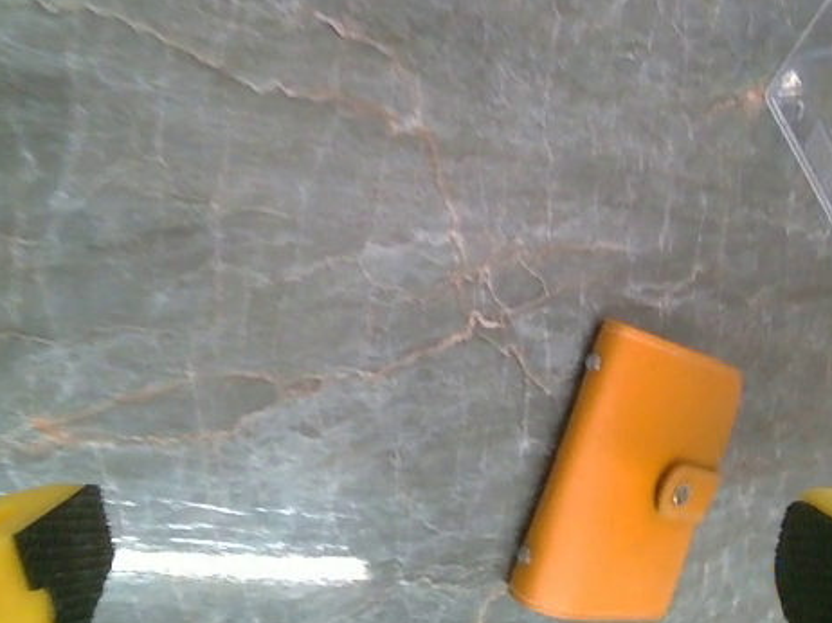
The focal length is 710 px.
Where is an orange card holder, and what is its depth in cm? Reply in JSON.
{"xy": [633, 481], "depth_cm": 25.7}
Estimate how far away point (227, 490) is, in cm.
19.6
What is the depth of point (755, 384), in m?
0.316
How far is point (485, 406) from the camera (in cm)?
23.8
